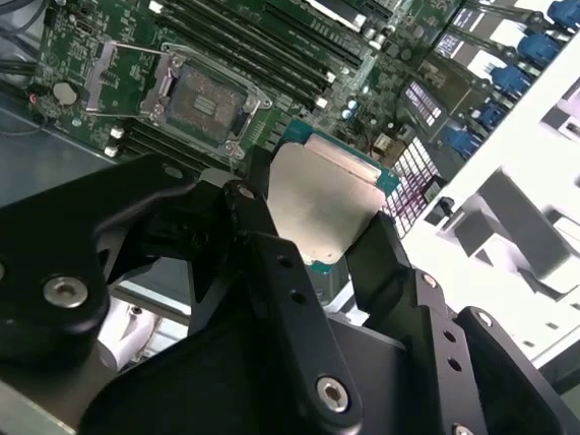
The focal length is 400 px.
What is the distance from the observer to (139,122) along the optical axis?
1.210 feet

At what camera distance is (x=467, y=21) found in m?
0.317

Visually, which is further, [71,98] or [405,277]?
[71,98]

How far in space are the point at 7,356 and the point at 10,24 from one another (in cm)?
39.6

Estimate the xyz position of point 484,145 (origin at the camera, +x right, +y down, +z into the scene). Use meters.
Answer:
(0.103, -0.038, 0.212)

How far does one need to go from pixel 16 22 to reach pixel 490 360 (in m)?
0.425

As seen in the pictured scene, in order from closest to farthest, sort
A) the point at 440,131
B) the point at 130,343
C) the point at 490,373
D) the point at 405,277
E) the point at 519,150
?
1. the point at 490,373
2. the point at 405,277
3. the point at 440,131
4. the point at 519,150
5. the point at 130,343

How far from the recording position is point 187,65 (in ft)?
1.110

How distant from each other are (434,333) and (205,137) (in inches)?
12.64

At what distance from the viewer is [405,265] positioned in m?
0.124

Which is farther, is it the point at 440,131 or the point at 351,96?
the point at 351,96

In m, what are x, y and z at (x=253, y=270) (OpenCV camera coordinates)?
(-0.007, 0.011, 0.082)

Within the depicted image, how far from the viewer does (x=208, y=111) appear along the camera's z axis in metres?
0.361

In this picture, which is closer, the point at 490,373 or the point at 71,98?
the point at 490,373

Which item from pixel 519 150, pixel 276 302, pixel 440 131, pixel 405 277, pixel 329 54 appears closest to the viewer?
pixel 276 302

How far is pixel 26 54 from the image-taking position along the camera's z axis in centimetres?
35.6

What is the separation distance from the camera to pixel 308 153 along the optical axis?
0.452ft

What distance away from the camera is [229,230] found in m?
0.100

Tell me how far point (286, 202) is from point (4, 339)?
9.4cm

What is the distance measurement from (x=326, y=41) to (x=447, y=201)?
0.569 ft

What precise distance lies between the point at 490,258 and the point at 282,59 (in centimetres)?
31.1

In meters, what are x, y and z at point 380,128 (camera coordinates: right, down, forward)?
(0.081, -0.080, 0.361)

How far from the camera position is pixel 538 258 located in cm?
30.0
